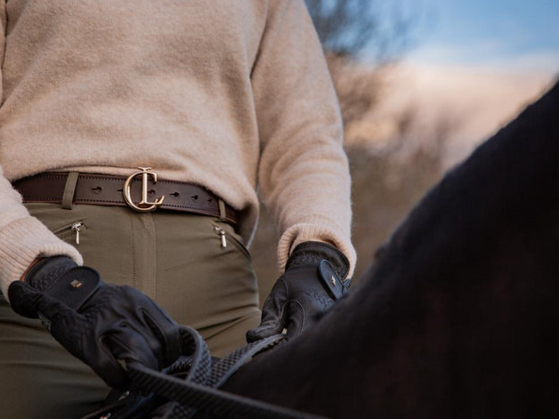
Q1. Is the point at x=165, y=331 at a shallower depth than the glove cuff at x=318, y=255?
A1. Yes.

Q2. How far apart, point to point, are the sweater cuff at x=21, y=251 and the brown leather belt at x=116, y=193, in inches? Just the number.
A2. 6.7

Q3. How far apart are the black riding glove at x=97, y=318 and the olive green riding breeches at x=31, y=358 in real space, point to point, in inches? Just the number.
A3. 6.7

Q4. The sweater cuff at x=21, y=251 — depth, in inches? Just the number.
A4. 43.7

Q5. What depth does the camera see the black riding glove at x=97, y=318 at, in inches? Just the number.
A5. 39.5

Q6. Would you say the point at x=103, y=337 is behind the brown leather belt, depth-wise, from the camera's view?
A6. No.

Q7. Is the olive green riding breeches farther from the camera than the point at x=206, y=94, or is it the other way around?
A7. point at x=206, y=94

